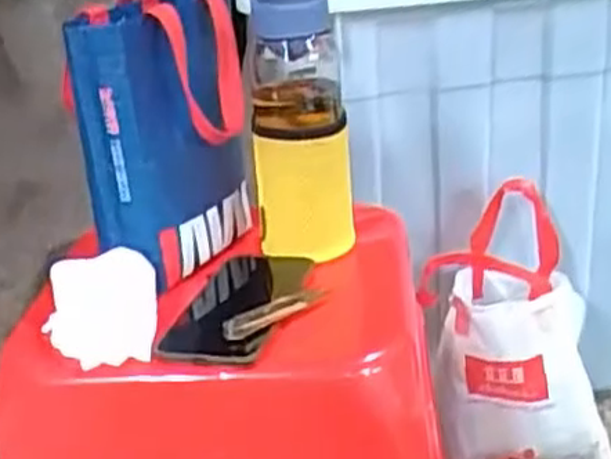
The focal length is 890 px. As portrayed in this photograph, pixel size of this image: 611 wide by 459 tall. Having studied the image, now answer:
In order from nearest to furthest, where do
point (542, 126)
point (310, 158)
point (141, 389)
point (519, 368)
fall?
point (141, 389)
point (310, 158)
point (519, 368)
point (542, 126)

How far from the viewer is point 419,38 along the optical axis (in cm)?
102.1

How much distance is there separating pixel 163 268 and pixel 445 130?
516 mm

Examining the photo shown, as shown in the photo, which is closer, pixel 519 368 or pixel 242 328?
pixel 242 328

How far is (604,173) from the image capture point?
1.14 m

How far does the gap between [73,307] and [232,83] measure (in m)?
0.22

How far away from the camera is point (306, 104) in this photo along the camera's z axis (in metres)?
0.69

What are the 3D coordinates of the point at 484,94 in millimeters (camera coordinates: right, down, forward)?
(212, -160, 1074)

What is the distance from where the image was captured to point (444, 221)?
3.914 ft

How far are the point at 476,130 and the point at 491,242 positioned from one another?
140 millimetres

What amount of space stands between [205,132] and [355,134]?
1.509 feet

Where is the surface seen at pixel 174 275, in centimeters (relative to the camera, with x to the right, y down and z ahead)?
(-10.5, 3.7, 71.3)

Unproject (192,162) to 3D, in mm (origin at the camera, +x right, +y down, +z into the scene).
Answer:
(-91, -54, 723)

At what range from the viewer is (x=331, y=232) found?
0.72 m

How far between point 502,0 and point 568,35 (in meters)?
0.09

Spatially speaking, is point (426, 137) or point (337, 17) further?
point (426, 137)

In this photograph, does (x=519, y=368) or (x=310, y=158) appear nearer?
(x=310, y=158)

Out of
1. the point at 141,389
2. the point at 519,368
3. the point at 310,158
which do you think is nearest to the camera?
the point at 141,389

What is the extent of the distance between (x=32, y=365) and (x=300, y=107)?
278 mm

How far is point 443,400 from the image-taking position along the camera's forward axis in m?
1.04

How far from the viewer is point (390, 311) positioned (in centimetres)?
63.7

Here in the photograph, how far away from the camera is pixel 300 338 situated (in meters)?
0.62

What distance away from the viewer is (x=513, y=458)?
1054mm
